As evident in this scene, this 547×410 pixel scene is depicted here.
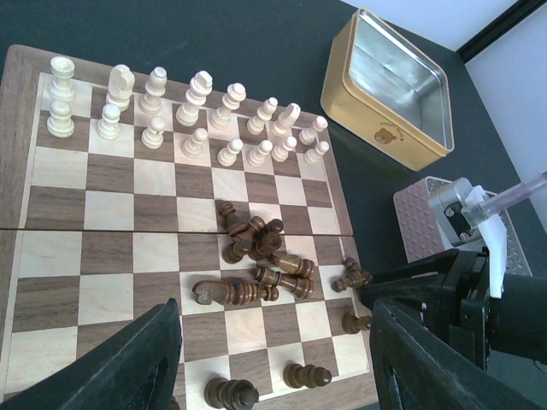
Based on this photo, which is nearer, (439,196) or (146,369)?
(146,369)

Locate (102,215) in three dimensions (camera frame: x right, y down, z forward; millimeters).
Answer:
(-116, 6, 224)

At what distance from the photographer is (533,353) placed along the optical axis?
217 millimetres

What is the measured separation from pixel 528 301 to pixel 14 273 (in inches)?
12.56

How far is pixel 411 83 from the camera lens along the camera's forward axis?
22.09 inches

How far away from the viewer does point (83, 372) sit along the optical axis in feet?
0.18

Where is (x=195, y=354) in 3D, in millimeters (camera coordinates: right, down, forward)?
(-53, 97, 220)

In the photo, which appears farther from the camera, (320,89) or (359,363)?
(320,89)

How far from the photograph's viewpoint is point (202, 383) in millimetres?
216

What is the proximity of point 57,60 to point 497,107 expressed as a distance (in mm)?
847

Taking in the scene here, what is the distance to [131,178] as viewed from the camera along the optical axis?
24.4cm

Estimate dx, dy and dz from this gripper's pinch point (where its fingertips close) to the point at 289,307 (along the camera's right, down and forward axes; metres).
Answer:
(0.011, 0.047, 0.172)

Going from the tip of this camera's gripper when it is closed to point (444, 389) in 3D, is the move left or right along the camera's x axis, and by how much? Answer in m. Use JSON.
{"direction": "right", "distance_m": 0.028}

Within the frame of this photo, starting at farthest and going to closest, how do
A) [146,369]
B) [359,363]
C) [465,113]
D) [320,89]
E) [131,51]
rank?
[465,113] → [320,89] → [131,51] → [359,363] → [146,369]

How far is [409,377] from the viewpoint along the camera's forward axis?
0.07 meters

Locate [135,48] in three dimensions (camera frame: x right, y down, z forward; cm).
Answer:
(-13.5, -15.5, 32.2)

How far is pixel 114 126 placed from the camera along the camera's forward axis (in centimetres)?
24.3

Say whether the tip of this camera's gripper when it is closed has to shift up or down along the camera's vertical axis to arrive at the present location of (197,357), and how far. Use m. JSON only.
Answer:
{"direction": "down", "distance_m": 0.066}

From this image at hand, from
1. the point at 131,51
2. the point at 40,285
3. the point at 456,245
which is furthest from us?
the point at 131,51

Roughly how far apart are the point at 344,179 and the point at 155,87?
0.23m

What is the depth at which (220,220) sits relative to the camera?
266 mm

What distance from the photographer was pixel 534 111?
0.69m

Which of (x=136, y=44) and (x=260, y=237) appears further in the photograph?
(x=136, y=44)

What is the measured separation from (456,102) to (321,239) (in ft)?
1.76

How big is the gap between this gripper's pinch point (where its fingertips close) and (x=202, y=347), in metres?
0.15

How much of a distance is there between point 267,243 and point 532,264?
54.5 centimetres

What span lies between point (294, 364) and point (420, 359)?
0.21 metres
